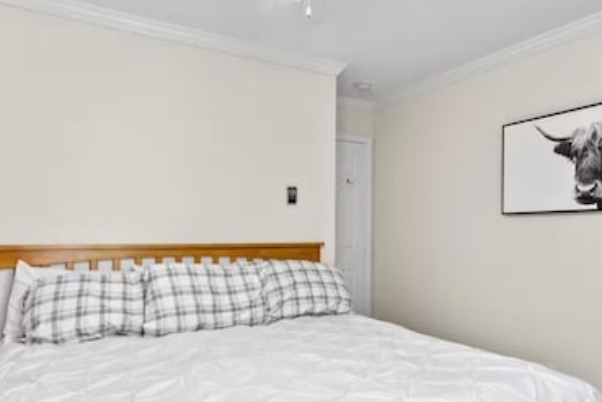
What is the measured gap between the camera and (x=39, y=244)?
9.11 ft

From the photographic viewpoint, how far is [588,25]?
9.32 feet

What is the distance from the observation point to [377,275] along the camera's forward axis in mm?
4501

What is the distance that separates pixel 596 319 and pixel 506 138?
128 cm

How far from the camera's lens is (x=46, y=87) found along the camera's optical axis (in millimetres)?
2881

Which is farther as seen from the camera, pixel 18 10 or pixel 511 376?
pixel 18 10

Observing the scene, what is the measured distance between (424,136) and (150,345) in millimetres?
2707

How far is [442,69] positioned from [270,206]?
64.0 inches

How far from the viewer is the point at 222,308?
2.68 m

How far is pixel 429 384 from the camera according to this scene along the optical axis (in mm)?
1617

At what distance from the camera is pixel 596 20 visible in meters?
2.79

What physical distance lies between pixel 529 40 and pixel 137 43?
2365mm

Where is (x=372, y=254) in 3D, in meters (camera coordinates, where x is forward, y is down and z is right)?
(4.58, 0.49, 0.67)

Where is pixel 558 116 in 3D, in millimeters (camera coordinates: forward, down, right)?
(3009, -503, 1562)

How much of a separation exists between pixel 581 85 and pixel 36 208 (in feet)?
10.2

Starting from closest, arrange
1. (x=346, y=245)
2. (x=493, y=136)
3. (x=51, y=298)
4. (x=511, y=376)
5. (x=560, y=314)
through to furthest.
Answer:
(x=511, y=376)
(x=51, y=298)
(x=560, y=314)
(x=493, y=136)
(x=346, y=245)

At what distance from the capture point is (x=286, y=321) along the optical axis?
2815mm

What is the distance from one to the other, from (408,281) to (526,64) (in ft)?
6.13

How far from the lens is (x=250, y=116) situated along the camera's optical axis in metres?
3.46

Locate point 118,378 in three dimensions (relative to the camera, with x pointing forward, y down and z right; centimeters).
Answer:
(181, 63, -64)

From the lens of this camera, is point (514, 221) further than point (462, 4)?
Yes

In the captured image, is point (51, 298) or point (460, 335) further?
point (460, 335)

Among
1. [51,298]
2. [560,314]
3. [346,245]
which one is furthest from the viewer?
[346,245]
